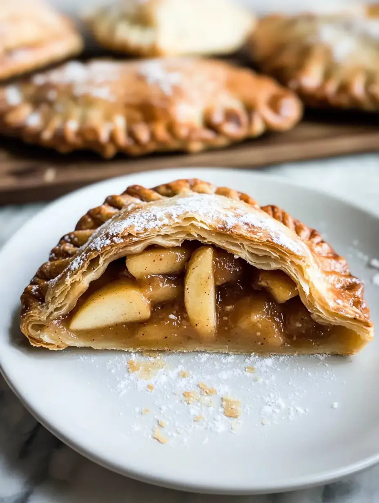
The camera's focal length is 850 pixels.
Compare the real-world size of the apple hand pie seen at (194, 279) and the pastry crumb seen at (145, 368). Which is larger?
The apple hand pie.
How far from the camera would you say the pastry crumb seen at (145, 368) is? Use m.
0.309 meters.
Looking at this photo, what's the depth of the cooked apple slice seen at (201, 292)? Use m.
0.316 meters.
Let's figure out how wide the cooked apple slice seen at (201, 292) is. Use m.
0.012 meters.
